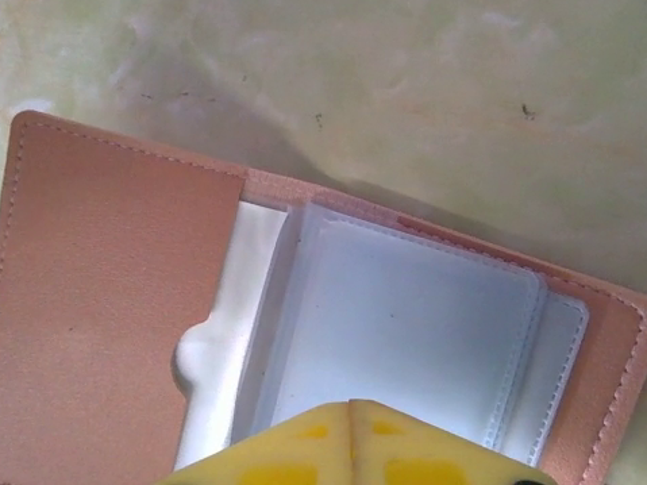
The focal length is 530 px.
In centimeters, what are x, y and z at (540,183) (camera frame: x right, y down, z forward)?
(4.7, -1.3, 11.2)

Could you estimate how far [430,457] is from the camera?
2.83 inches

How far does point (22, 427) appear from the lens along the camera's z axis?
0.475 ft

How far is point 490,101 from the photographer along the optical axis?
116 millimetres

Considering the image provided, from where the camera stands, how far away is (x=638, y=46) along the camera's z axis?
0.10 metres

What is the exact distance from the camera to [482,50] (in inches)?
4.58

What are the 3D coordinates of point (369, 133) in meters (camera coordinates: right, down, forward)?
(0.012, -0.028, 0.132)

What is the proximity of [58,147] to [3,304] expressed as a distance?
0.04 metres

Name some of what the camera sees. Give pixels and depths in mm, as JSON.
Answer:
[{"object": "card holder", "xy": [107, 330], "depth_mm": 139}]

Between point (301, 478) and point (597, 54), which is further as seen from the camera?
point (597, 54)

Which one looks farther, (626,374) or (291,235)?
(291,235)

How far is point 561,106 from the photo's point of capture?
109mm

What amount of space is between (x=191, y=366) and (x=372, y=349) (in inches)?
1.99

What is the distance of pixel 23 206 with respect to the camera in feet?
0.44

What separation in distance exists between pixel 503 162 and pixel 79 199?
10.3 centimetres

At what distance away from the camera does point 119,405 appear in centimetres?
14.3

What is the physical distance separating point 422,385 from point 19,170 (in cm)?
11.1

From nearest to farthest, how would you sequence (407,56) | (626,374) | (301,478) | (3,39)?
(301,478)
(626,374)
(407,56)
(3,39)
